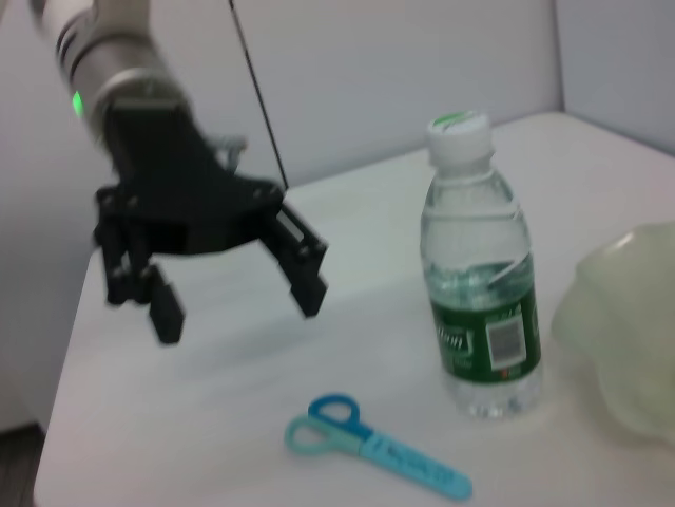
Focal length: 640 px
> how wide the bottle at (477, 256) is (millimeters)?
approximately 57 millimeters
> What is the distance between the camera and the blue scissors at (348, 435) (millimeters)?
approximately 380 millimeters
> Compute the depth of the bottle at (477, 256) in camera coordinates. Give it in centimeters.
approximately 32.8 centimeters
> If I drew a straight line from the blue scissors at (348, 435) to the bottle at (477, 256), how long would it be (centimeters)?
approximately 13.5 centimeters
